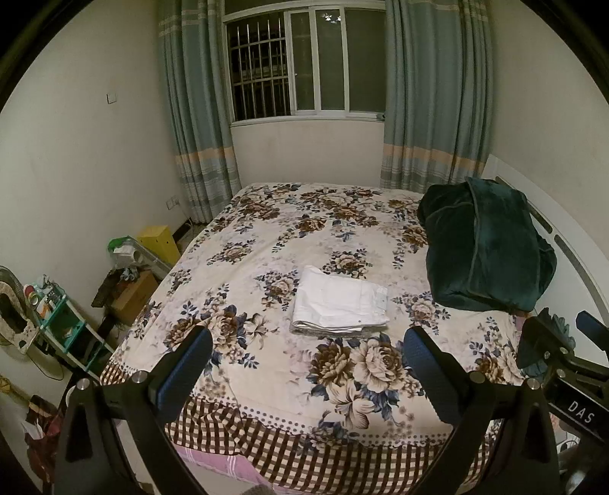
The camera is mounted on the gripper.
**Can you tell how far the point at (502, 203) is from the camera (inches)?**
around 29.1 inches

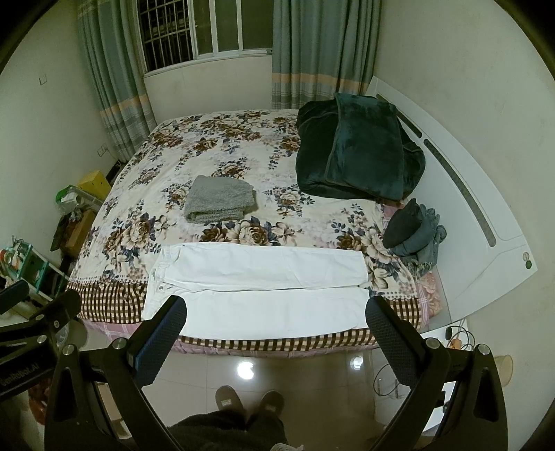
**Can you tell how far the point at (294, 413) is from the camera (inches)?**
around 31.0 inches

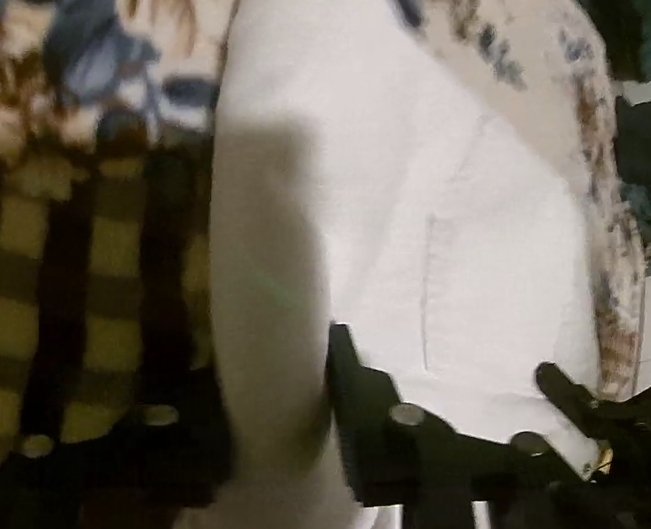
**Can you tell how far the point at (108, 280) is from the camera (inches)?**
around 4.7 inches

